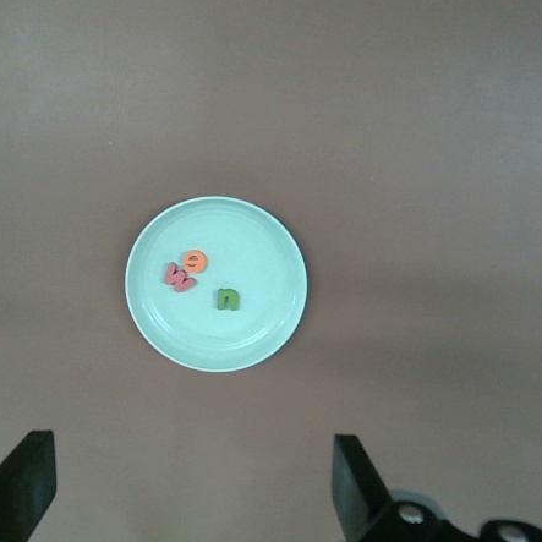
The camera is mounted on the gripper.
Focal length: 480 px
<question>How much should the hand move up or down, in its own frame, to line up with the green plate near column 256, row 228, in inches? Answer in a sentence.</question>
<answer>In the end effector's frame, the vertical correction needed to align with the green plate near column 256, row 228 is 2.6 in up.</answer>
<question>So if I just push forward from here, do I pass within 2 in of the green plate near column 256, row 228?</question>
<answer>no</answer>
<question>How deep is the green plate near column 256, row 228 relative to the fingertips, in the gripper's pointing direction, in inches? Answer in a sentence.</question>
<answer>The remaining forward travel before the fingers are even with the green plate near column 256, row 228 is 14.2 in.</answer>
